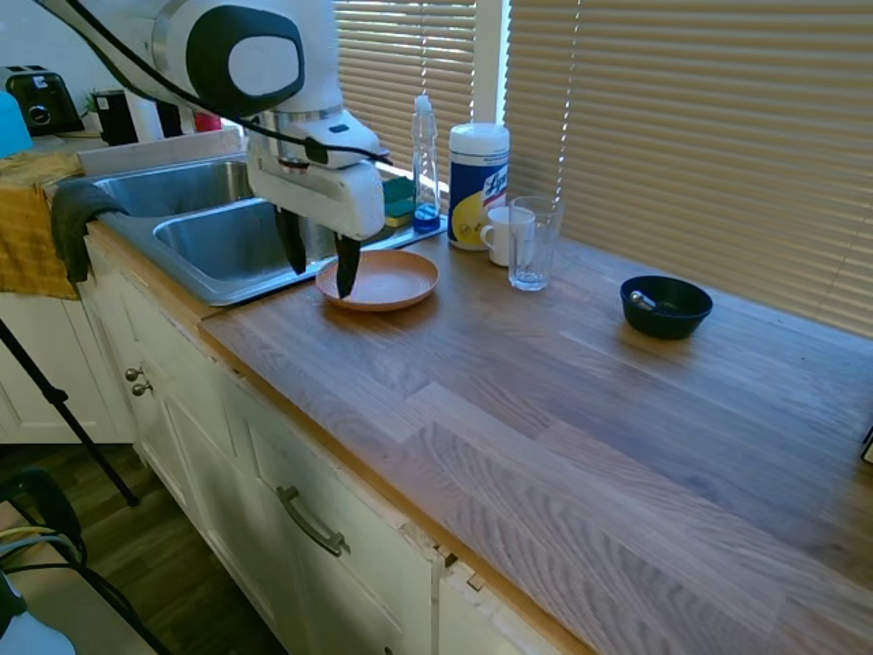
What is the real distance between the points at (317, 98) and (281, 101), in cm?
5.4
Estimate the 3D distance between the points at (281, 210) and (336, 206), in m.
0.12
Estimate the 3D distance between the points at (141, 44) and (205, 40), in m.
0.08
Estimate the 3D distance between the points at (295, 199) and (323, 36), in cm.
17.8
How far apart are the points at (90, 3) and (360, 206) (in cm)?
27.3
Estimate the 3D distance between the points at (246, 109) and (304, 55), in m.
0.07
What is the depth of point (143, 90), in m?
0.50
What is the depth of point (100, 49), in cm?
47.6
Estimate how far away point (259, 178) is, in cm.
64.3
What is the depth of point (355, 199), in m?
0.55
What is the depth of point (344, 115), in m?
0.57
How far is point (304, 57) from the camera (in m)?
0.48
